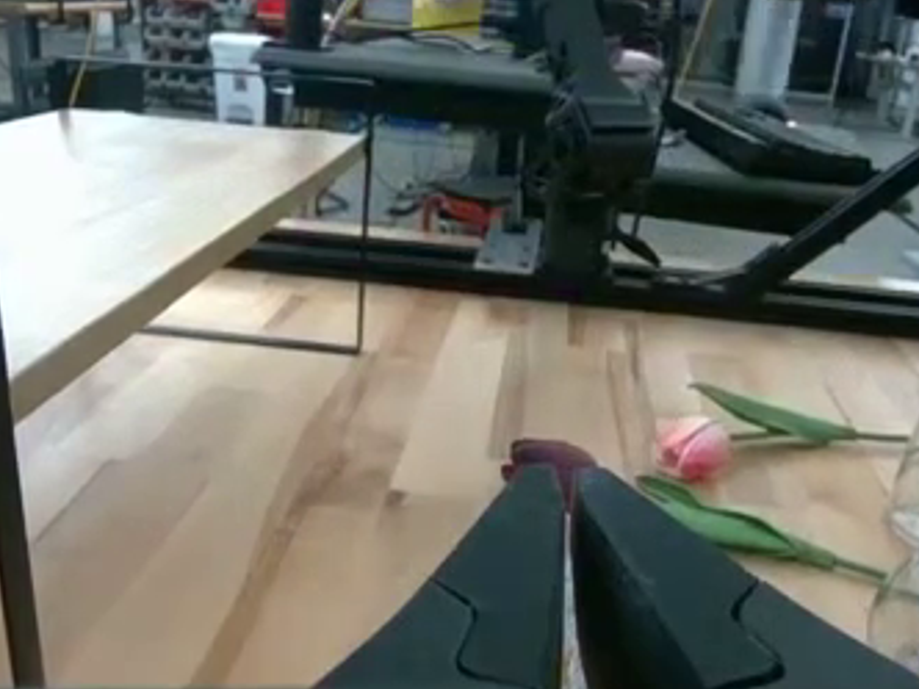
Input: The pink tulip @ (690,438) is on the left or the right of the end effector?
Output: right
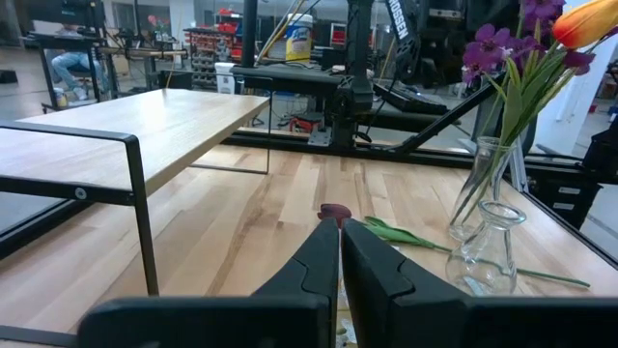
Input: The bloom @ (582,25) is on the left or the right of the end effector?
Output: right
